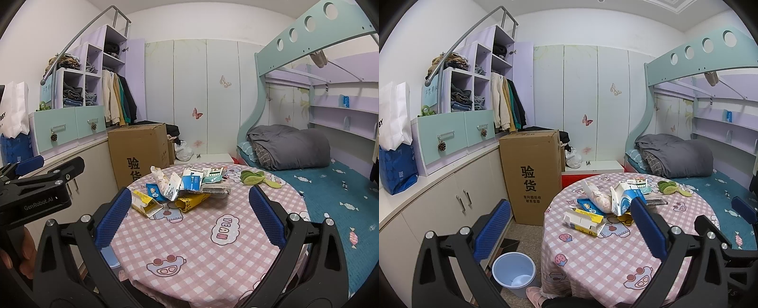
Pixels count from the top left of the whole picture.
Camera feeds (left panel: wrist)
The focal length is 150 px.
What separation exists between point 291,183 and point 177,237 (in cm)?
100.8

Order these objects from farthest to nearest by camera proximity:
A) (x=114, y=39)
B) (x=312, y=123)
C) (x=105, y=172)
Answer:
(x=312, y=123), (x=114, y=39), (x=105, y=172)

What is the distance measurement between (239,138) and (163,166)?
1.02m

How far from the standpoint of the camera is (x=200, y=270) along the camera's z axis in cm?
17.9

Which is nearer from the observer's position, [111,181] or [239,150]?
[111,181]

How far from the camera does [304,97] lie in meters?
1.51

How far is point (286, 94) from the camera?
153.8 centimetres

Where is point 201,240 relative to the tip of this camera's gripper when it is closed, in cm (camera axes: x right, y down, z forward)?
(2.2, 15.4, 12.0)

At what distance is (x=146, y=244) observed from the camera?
0.23m

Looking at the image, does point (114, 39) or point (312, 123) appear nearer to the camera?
point (114, 39)

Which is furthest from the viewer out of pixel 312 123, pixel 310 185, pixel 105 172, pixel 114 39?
pixel 312 123

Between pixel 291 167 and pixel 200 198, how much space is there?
1127 mm

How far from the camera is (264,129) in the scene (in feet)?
4.88

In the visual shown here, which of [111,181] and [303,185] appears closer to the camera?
[303,185]

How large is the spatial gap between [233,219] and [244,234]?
0.06 m

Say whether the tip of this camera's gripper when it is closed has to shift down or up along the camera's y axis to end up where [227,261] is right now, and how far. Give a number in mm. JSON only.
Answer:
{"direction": "down", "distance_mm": 166}

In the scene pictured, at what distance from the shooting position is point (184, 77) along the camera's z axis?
160.2 centimetres

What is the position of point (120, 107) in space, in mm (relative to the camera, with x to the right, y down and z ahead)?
(-677, -375, 1255)

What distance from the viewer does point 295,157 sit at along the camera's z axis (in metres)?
1.03

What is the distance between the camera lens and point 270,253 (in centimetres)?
18.5

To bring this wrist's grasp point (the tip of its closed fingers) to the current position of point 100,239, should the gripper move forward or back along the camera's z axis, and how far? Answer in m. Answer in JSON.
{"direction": "back", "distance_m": 0.073}

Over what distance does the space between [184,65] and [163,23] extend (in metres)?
0.74

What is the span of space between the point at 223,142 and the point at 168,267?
5.486ft

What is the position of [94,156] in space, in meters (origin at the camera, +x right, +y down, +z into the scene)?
(-0.728, 0.083, 0.935)

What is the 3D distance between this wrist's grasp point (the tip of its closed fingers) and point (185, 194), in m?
0.24

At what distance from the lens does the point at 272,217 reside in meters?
0.07

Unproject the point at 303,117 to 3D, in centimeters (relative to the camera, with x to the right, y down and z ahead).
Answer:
(158.3, -39.7, 158.9)
